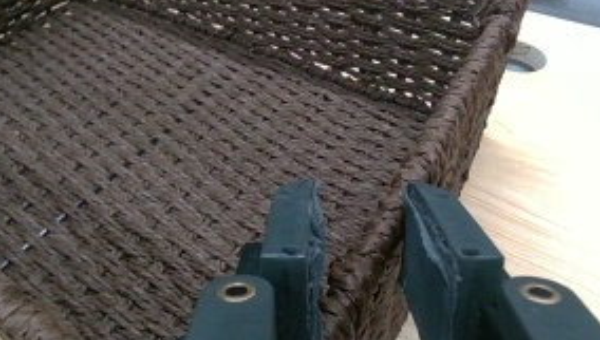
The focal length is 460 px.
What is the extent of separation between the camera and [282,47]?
32.8 cm

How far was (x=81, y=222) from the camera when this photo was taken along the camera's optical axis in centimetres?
24.2

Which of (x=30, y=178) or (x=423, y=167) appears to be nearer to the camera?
(x=423, y=167)

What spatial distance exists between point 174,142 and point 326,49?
0.12 meters

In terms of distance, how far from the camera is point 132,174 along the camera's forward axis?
26.5cm

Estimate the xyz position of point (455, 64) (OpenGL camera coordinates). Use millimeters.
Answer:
(90, 61, -264)

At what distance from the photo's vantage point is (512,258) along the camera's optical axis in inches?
9.26

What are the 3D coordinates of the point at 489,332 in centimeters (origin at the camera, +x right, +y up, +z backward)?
(2.9, -2.5, -6.8)

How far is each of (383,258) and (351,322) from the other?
1.7 cm

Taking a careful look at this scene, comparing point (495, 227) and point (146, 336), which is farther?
point (495, 227)

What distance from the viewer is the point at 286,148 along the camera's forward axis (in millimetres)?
276

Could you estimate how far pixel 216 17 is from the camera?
1.150 ft

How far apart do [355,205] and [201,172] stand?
9.0cm

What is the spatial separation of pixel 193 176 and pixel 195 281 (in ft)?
0.23

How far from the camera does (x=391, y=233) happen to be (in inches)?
4.11

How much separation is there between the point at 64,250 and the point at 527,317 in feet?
0.74

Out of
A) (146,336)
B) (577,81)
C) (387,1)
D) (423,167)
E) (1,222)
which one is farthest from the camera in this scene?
(577,81)

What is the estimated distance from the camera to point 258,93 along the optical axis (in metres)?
0.31

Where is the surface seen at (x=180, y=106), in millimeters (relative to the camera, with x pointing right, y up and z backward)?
(-77, 41, -305)

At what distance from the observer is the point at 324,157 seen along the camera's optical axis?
10.62 inches

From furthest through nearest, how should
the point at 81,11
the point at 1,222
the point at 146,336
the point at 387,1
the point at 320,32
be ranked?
the point at 81,11, the point at 320,32, the point at 387,1, the point at 1,222, the point at 146,336

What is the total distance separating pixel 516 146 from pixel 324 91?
13.2 cm

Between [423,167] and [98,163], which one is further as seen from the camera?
[98,163]
